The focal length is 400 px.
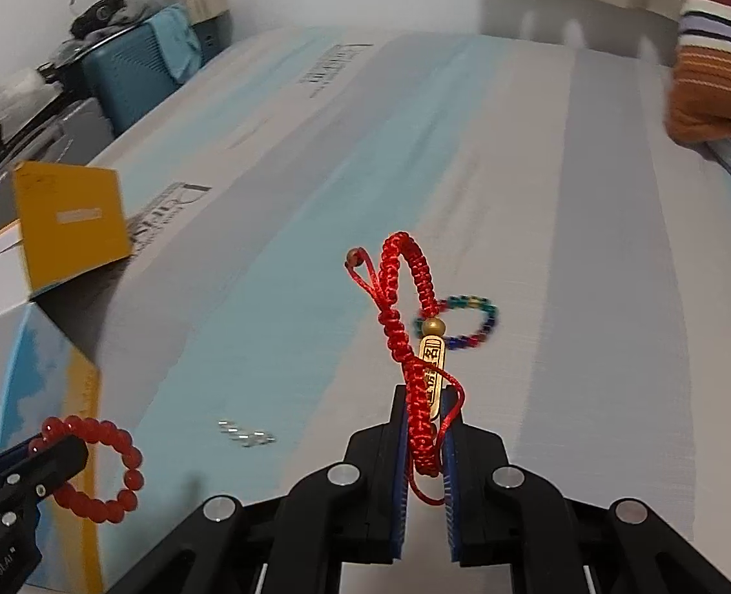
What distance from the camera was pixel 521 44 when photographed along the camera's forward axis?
2.469ft

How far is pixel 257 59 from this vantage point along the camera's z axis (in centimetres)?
89.9

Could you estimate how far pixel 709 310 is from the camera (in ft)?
0.946

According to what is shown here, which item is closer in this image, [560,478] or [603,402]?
[560,478]

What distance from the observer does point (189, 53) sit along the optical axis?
0.977m

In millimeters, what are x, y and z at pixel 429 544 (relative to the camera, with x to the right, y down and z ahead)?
(35, 158, 216)

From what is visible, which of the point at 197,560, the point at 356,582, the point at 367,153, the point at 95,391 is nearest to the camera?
the point at 197,560

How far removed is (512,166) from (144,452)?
529 mm

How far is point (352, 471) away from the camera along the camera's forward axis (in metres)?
0.078

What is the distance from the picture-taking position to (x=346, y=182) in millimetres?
500

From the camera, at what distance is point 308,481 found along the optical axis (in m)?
0.077

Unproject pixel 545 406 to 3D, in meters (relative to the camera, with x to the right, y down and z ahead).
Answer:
(0.131, 0.082, 0.265)

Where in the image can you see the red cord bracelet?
(413, 326)

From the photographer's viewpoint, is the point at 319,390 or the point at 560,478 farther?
the point at 319,390

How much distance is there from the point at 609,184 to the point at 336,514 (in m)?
0.528

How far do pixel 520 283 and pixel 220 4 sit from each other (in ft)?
4.098

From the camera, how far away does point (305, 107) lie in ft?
2.278

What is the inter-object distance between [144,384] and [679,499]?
1.501ft
